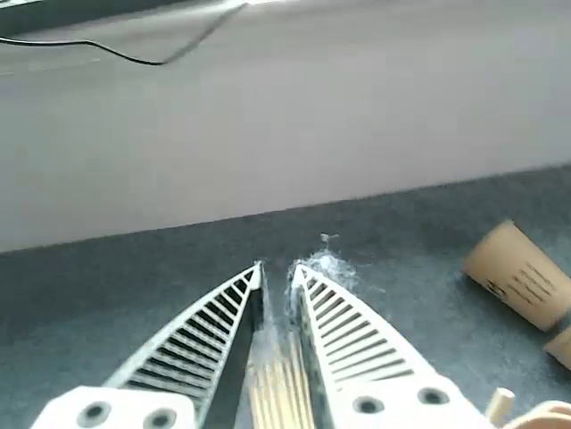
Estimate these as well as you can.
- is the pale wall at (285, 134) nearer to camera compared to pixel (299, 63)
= No
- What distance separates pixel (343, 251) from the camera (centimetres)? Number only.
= 48.8
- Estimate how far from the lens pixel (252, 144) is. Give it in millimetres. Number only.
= 482
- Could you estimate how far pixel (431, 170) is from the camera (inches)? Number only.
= 21.7
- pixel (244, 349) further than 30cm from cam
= No
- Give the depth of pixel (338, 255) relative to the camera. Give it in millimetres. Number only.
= 484
